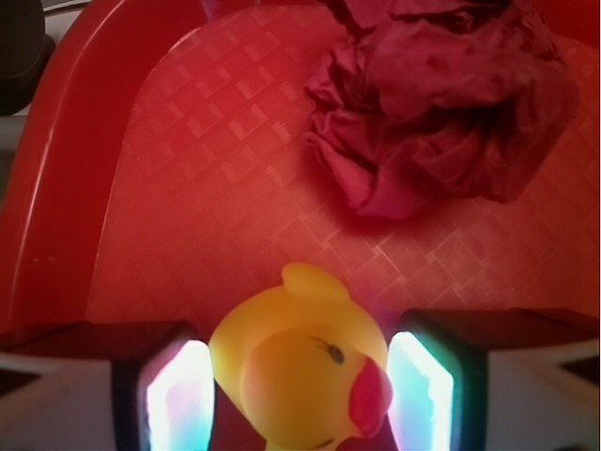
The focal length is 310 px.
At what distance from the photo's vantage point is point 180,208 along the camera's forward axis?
0.084 meters
